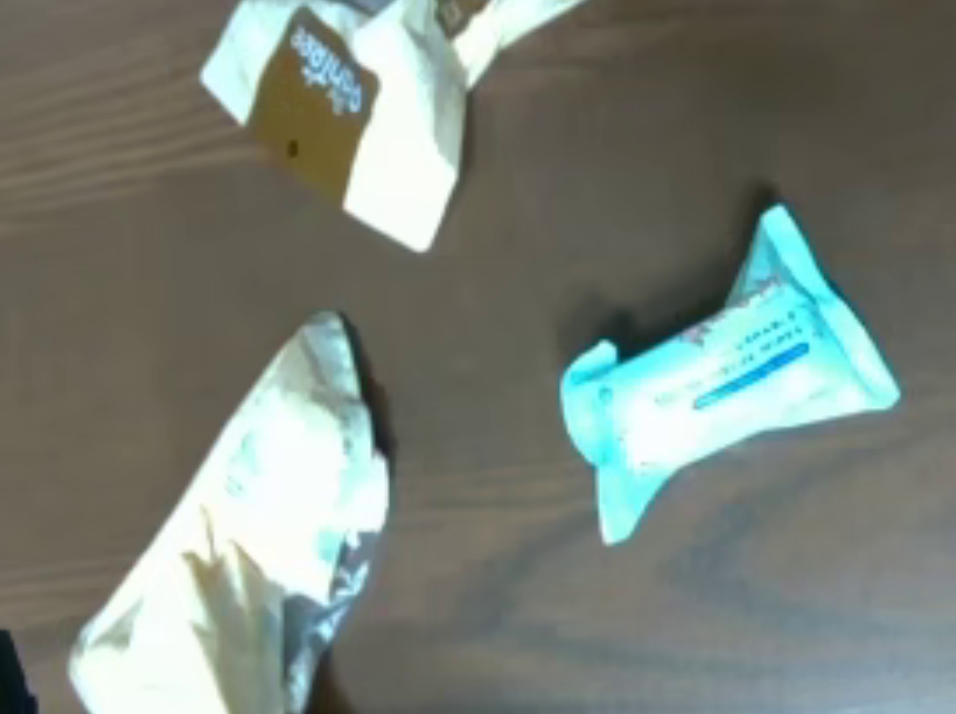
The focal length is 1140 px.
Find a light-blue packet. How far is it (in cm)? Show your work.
Location: (779, 365)
Opposite edges: (573, 436), (842, 301)
Apparent size = √((842 − 573)² + (436 − 301)²) = 301 px
Physical size ≈ 11.4 cm
Depth = focal length × physical size / apparent size = 1140 × 11.4 / 301 = 43.2 cm
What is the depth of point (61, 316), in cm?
53.3
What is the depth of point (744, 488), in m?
0.449
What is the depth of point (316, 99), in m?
0.490
